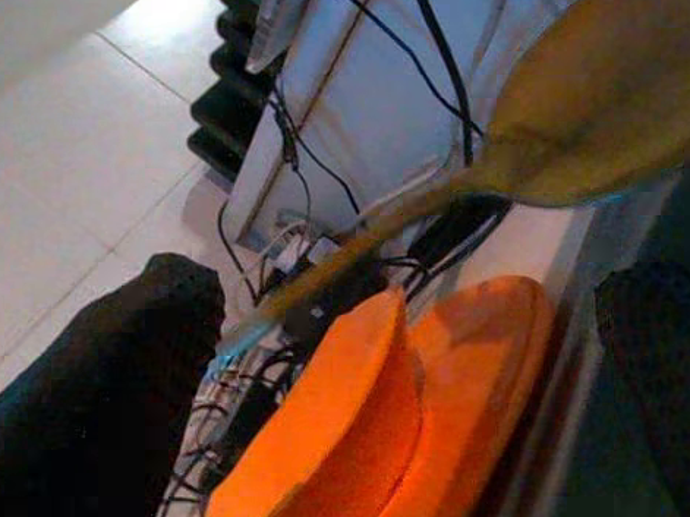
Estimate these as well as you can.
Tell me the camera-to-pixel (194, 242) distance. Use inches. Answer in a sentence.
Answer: The camera sees pixel (194, 242) at a depth of 34.4 in.
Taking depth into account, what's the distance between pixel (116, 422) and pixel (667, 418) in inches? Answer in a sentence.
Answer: The distance separating pixel (116, 422) and pixel (667, 418) is roughly 2.8 in.
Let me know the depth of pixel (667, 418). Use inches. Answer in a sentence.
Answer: The camera sees pixel (667, 418) at a depth of 3.1 in.
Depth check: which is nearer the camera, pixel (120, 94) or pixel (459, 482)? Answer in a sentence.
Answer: Weighing pixel (120, 94) against pixel (459, 482) for camera distance, the nearer is pixel (459, 482).
